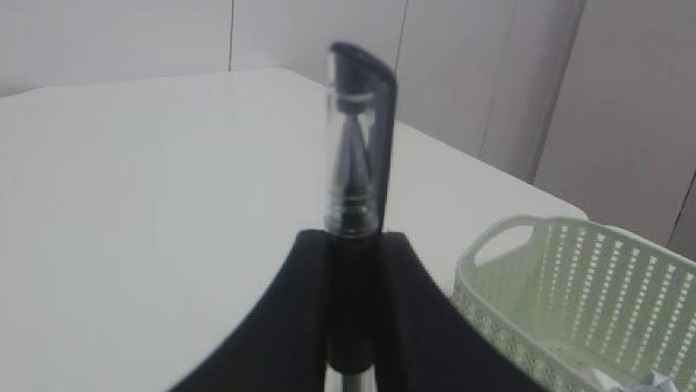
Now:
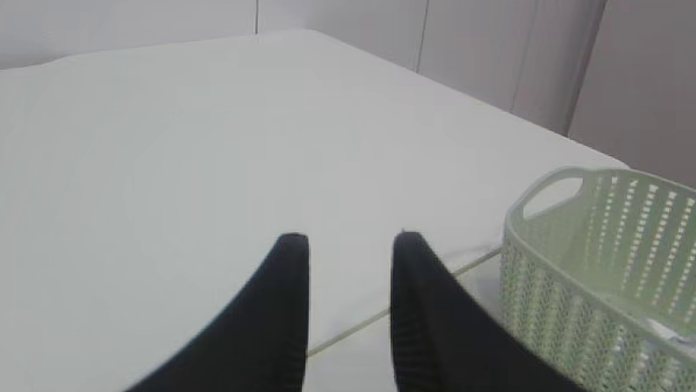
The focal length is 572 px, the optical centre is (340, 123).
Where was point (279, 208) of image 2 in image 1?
[239, 248]
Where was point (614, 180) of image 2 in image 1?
[564, 229]
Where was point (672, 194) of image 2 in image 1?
[618, 243]
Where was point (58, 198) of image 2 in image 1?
[14, 234]
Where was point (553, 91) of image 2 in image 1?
[520, 135]
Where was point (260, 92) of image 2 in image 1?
[228, 130]
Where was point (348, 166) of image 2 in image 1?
[311, 207]
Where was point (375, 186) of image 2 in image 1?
hidden
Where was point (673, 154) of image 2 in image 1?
[634, 200]
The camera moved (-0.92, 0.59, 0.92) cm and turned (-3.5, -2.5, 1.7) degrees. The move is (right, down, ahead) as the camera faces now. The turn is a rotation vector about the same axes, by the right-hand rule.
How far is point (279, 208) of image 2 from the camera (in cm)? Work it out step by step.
In image 1: (239, 248)
Lens distortion: small
Without the rotation = (239, 248) rotated by (3.5, 2.5, -1.7) degrees = (269, 214)
Disparity in x = 269 - 279 = -10 px
Pixels from centre = 269 - 340 = -71 px
Depth = (focal length · move right - pixels from centre · move ahead) / disparity = (572 · (-0.92) - (-71) · 0.92) / (-10) = (-526.24 - (-65.32)) / (-10) = -460.92 / (-10) = 46.1 cm
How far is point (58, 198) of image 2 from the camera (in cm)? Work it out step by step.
In image 1: (14, 234)
Lens distortion: small
Without the rotation = (14, 234) rotated by (3.5, 2.5, -1.7) degrees = (52, 205)
Disparity in y = 205 - 198 = 7 px, too small to triangulate
Depth by eye ≈ 44.8 cm
